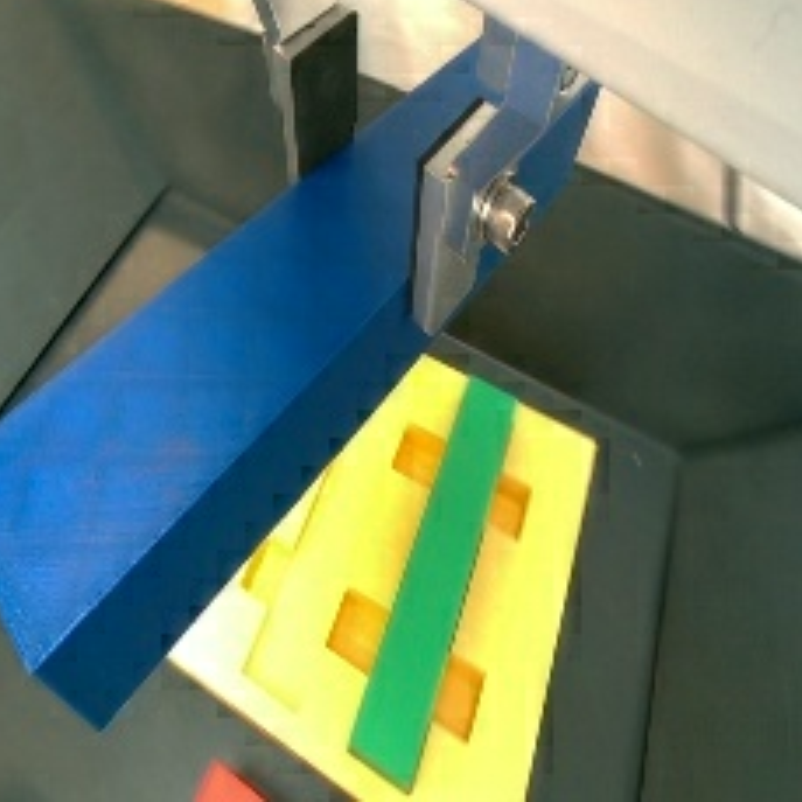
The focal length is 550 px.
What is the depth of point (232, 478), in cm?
10.4
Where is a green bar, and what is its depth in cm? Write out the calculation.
Position in the image: (397, 712)
Edges: (403, 574), (464, 591)
Span in the image = sqrt((464 - 403)**2 + (591 - 574)**2) = 63 px
Physical span ~ 3.7 cm
Depth = focal length * physical span / span in the image = 550 * 3.7 / 63 = 32.3 cm
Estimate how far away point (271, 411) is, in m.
0.108
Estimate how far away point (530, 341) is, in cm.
46.9
